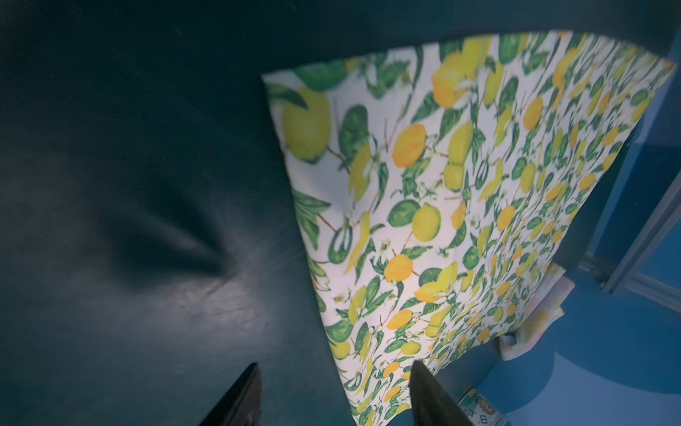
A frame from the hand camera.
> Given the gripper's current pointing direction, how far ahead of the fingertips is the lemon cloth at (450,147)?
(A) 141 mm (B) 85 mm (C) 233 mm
B
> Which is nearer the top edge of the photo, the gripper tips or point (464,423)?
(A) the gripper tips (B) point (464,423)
A
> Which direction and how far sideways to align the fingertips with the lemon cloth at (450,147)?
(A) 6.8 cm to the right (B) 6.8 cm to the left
A
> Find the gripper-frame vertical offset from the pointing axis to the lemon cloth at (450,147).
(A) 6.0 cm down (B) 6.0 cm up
B
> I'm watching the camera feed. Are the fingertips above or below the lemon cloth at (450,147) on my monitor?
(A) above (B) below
B
